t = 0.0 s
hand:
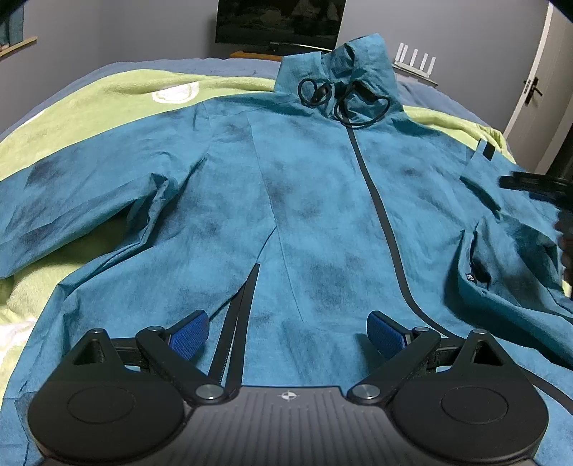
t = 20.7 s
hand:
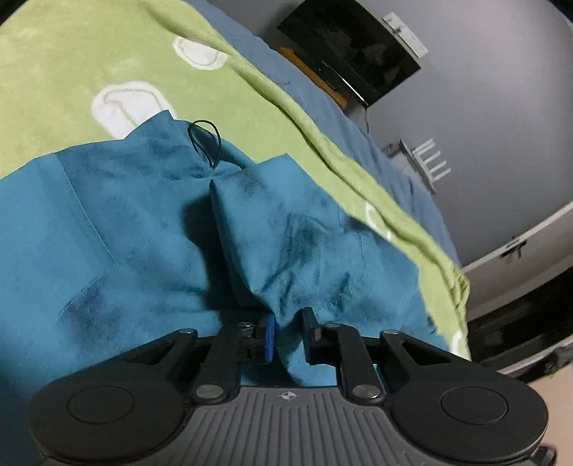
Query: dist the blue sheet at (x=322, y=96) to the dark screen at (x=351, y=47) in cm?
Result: ~86.7 cm
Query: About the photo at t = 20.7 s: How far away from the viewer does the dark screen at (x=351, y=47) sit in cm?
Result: ~115.3 cm
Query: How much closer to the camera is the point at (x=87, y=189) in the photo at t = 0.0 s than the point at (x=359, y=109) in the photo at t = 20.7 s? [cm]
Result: 121.9 cm
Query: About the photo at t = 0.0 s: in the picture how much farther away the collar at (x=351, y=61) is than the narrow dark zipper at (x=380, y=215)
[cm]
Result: ~10.6 cm
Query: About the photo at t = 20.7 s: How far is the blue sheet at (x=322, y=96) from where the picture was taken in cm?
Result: ~70.3 cm
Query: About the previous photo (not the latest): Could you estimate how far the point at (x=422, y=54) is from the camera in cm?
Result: ~126.4 cm
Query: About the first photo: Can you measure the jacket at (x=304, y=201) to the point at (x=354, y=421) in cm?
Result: ~32.5 cm
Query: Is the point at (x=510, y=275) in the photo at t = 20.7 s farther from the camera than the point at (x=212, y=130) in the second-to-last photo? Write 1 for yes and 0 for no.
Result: 1
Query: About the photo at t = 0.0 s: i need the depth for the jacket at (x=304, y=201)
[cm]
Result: ~35.7 cm
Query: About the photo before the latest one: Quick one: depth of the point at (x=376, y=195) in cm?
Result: ~37.3 cm
